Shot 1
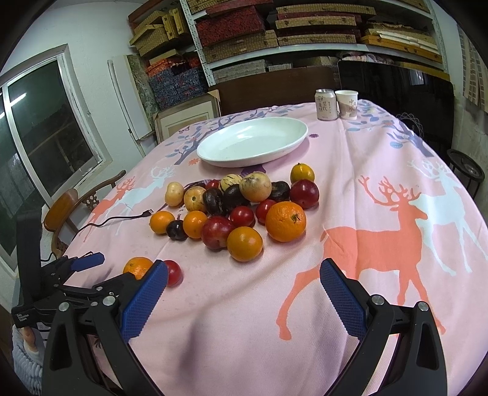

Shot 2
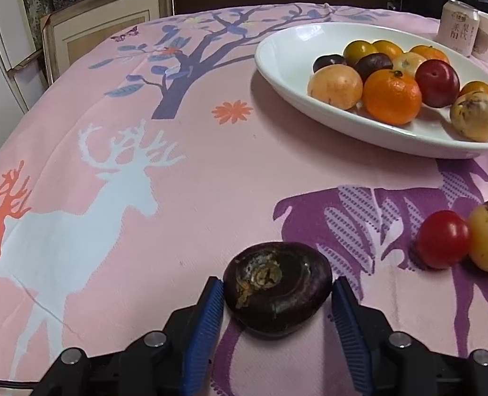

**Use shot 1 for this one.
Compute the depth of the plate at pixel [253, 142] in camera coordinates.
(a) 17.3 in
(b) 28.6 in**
(a)

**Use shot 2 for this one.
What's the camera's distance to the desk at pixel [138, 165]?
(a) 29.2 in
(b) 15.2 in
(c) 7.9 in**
(c)

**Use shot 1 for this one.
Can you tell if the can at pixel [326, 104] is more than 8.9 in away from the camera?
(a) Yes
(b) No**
(a)

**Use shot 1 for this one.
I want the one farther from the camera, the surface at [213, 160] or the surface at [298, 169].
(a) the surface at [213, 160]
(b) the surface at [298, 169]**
(a)

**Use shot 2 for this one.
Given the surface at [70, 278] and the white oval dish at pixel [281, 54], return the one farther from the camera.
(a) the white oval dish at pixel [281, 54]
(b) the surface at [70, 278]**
(a)

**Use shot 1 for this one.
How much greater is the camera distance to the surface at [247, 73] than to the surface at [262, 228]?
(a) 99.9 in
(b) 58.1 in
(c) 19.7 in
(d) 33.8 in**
(d)

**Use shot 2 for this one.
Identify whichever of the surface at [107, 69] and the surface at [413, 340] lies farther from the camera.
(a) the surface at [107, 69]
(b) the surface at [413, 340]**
(a)

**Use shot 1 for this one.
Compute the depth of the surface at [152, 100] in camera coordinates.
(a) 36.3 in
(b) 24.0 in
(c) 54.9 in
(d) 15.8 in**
(c)

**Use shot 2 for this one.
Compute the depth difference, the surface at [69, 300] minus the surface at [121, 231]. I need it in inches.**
-1.2 in

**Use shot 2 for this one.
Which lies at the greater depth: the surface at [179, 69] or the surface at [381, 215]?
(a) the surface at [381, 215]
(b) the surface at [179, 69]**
(b)

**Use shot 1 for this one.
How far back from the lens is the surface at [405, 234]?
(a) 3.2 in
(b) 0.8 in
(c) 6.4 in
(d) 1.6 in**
(c)

